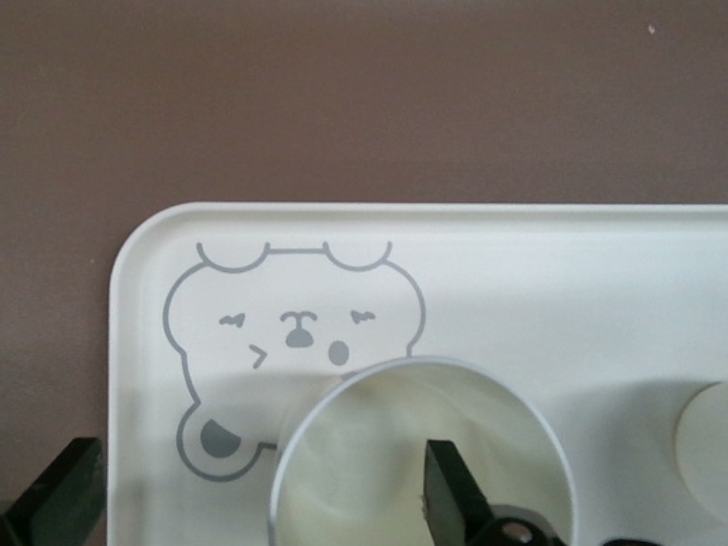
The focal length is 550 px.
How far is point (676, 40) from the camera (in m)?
0.257
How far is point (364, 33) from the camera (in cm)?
23.7
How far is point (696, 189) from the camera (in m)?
0.248
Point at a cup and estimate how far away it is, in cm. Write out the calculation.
Location: (711, 419)
Edges: (709, 387), (709, 511)
Size in pixels = 511 − 387 = 124 px
Real size ≈ 4.8 cm
Distance from the camera = focal length × real size / size in pixels = 550 × 4.8 / 124 = 21.3 cm
